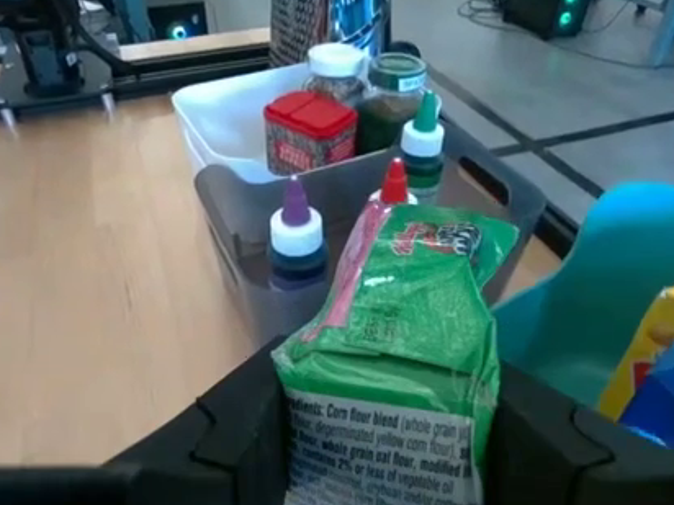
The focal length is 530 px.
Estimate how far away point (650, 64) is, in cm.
290.4
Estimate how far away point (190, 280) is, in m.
0.391
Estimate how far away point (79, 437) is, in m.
0.295
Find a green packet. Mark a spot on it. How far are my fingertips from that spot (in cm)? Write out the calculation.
Where the fingertips would meet: at (374, 359), depth ~ 10.9 cm
Green packet: at (399, 332), depth ~ 8.6 cm
Ahead = object depth - fingertip depth = 8.6 - 10.9 = -2.3 cm
Right of the fingertips ~ 0.2 cm
Down from the fingertips ~ -0.8 cm
Distance = sqrt(ahead**2 + right**2 + down**2) = sqrt((-2.3)**2 + 0.2**2 + (-0.8)**2) = 2.4 cm
